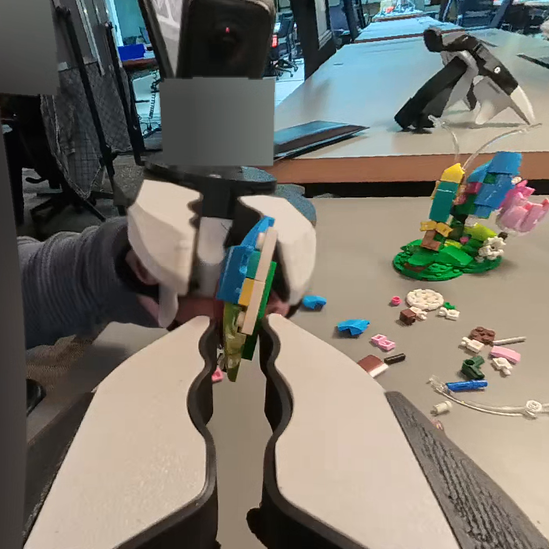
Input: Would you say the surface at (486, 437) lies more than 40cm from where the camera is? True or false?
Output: False.
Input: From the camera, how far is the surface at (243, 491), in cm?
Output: I'd say 21.5cm.
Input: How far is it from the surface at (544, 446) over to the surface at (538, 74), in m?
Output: Best guess: 1.054m.
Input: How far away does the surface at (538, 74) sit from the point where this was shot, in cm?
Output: 106.2cm from the camera.
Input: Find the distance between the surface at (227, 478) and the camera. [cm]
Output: I'd say 22.3cm.
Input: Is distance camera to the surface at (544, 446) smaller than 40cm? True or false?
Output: True.
